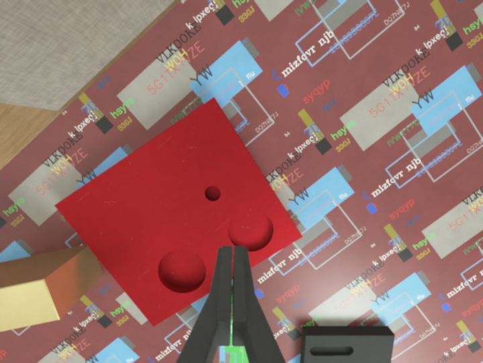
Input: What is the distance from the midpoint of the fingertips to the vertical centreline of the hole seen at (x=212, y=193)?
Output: About 23 millimeters.
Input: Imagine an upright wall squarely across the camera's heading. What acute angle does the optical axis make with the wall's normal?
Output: About 80 degrees.
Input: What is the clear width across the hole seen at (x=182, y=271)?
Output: About 52 millimeters.
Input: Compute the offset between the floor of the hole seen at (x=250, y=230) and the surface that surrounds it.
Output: About 6 millimeters.
